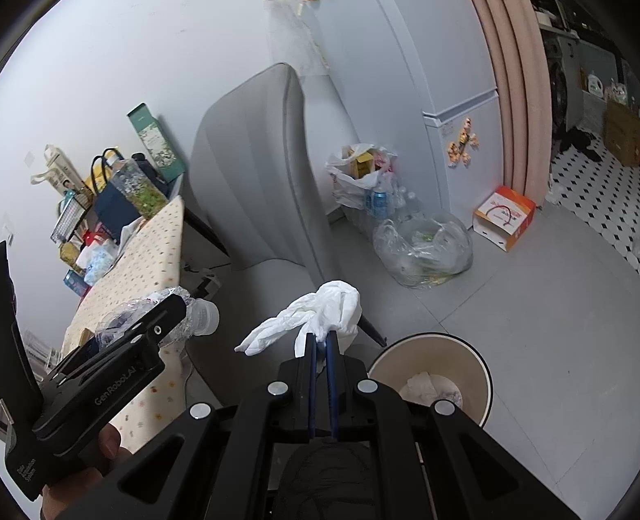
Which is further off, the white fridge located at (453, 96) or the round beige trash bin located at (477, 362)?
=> My answer is the white fridge.
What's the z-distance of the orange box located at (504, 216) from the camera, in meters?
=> The orange box located at (504, 216) sits about 0.837 m away.
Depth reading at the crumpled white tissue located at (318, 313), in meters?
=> The crumpled white tissue located at (318, 313) sits about 0.145 m away.
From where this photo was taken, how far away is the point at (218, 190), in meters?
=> It's about 0.611 m away.
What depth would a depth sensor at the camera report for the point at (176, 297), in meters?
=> Approximately 0.148 m.
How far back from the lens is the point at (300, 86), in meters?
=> Somewhere near 0.320 m.
